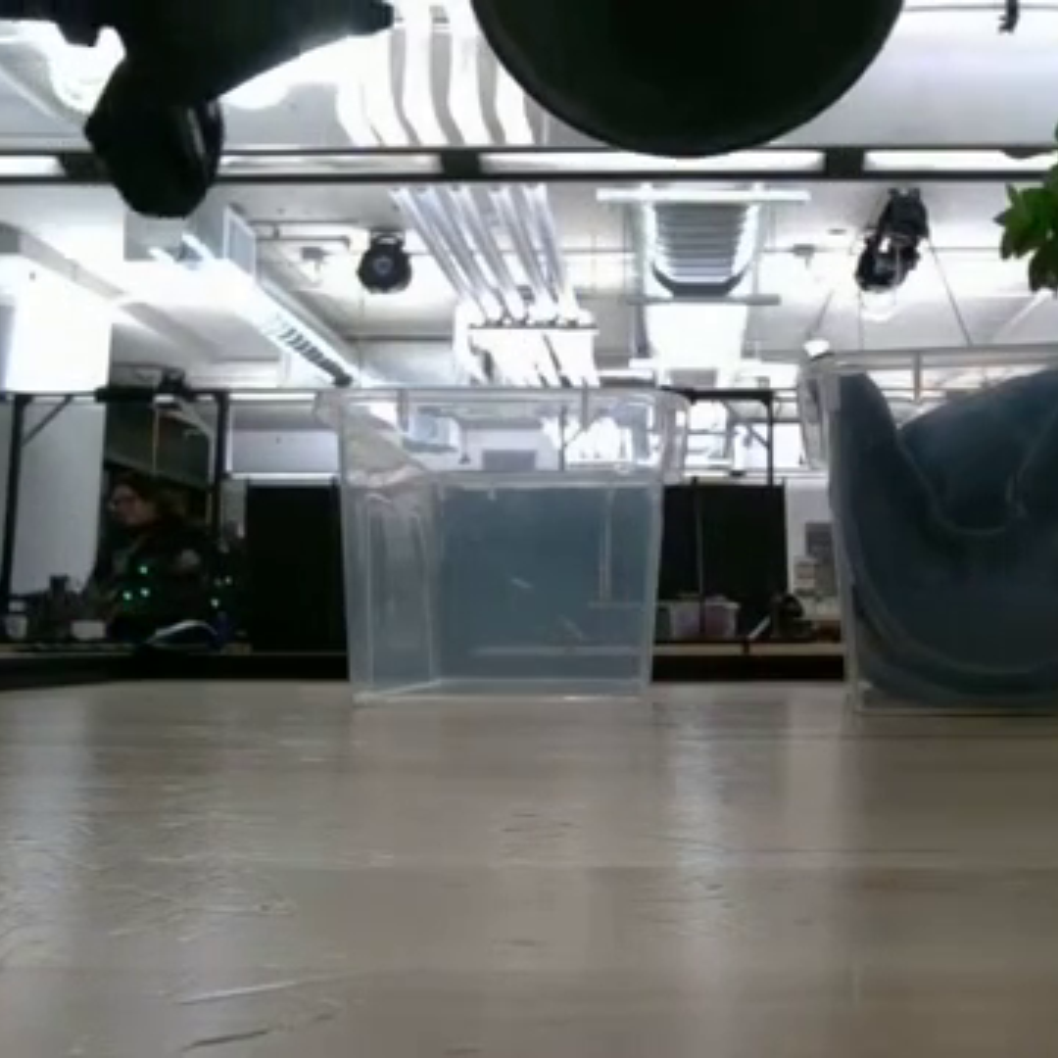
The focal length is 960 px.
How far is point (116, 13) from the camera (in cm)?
32.5
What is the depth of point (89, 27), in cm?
32.0
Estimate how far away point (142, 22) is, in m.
0.342
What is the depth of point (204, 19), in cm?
34.0
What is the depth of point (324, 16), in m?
0.343
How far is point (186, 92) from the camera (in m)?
0.339
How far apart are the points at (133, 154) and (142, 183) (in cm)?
1.3
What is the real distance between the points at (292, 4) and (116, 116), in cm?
7.6
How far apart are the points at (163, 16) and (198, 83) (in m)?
0.028
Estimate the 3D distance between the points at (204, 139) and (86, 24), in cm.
8.2
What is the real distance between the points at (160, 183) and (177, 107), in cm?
3.0
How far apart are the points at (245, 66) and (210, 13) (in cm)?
2.3
